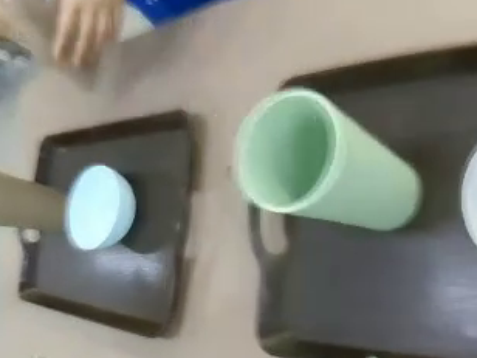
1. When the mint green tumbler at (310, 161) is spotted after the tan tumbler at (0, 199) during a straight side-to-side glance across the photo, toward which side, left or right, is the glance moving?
right
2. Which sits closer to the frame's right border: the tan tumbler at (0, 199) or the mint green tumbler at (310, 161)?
the mint green tumbler
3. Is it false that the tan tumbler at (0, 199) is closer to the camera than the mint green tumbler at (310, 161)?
yes
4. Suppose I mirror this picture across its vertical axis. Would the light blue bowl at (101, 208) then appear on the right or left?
right
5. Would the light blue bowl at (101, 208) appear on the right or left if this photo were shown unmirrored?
left
